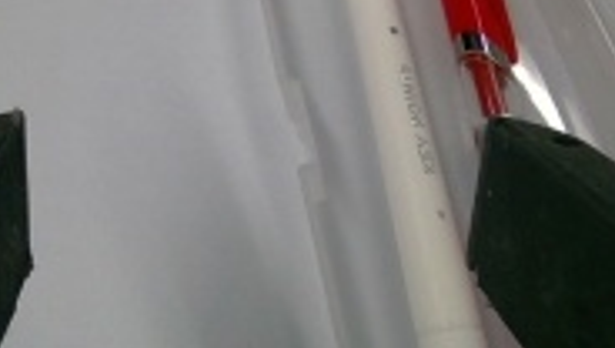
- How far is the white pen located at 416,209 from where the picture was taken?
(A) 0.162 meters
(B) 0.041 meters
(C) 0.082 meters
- A
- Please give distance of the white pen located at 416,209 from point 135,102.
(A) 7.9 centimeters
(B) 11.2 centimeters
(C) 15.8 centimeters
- A
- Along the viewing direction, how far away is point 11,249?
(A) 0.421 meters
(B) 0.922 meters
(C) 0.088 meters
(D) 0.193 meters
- C
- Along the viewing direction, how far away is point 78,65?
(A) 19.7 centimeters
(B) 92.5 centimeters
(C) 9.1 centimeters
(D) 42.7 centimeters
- A
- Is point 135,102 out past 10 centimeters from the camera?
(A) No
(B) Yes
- B
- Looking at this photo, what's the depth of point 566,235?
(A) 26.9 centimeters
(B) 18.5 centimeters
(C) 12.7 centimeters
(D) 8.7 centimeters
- D
